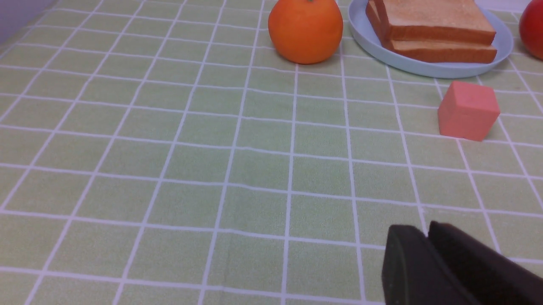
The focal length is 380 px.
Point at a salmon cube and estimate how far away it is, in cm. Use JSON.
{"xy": [468, 110], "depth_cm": 31.6}
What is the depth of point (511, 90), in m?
0.394
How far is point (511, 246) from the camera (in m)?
0.264
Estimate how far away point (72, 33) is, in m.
0.411
